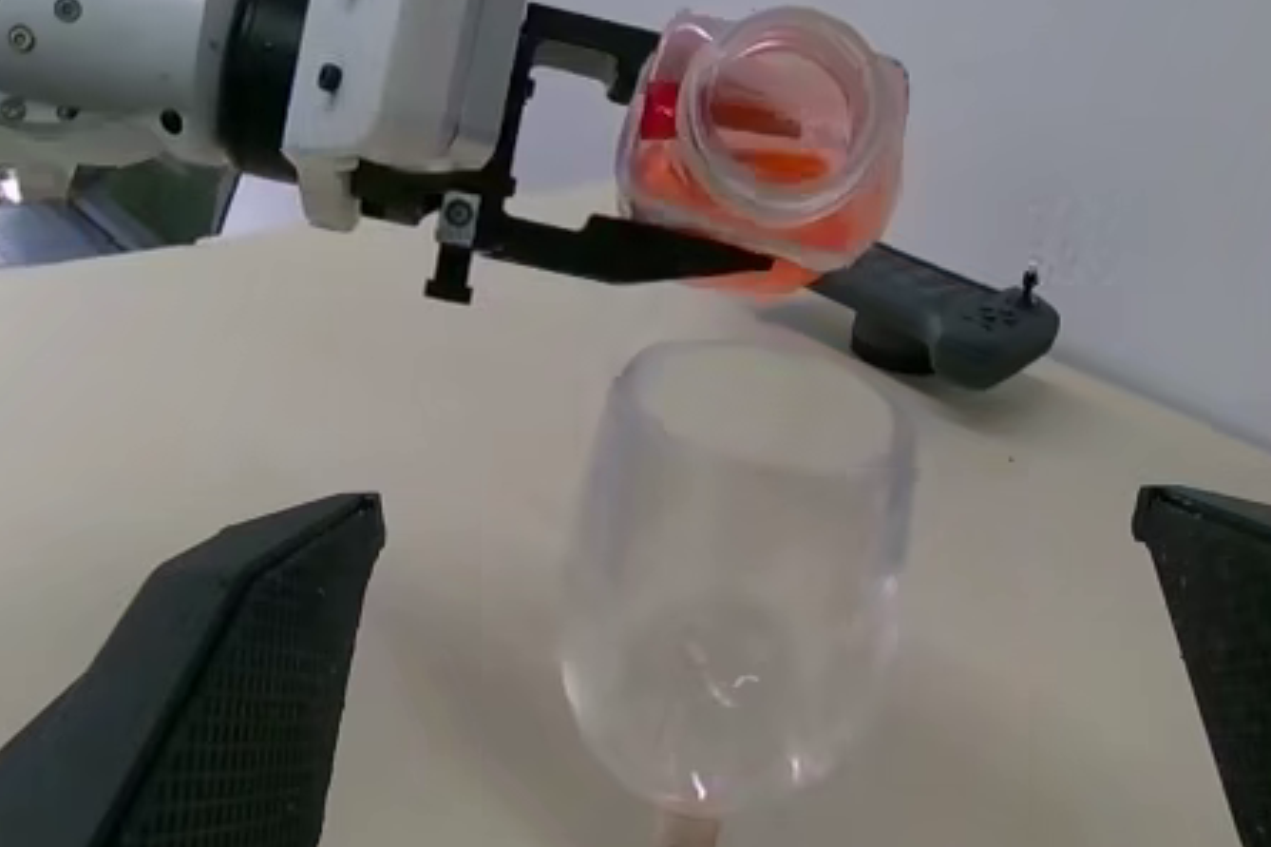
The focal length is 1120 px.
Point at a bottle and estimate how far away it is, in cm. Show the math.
Pixel: (762, 138)
Edges: (622, 134), (900, 163)
Size in pixels = √((900 - 622)² + (163 - 134)²) = 280 px
Physical size ≈ 6.0 cm
Distance from the camera = focal length × physical size / size in pixels = 1120 × 6.0 / 280 = 24.0 cm
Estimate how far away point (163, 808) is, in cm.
6.2
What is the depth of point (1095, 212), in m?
0.66
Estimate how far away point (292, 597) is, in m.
0.08
